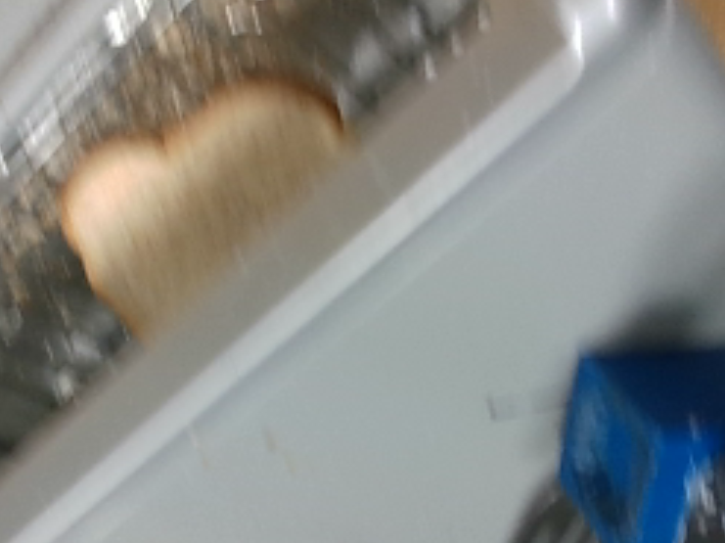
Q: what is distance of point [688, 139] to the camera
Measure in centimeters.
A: That's 19.8 centimeters.
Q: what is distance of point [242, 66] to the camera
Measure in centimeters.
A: That's 35.5 centimeters.
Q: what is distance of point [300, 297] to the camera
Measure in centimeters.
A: That's 20.9 centimeters.
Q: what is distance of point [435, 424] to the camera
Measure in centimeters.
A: That's 24.6 centimeters.
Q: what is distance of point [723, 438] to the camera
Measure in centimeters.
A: That's 20.7 centimeters.
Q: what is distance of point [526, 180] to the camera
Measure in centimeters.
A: That's 19.6 centimeters.
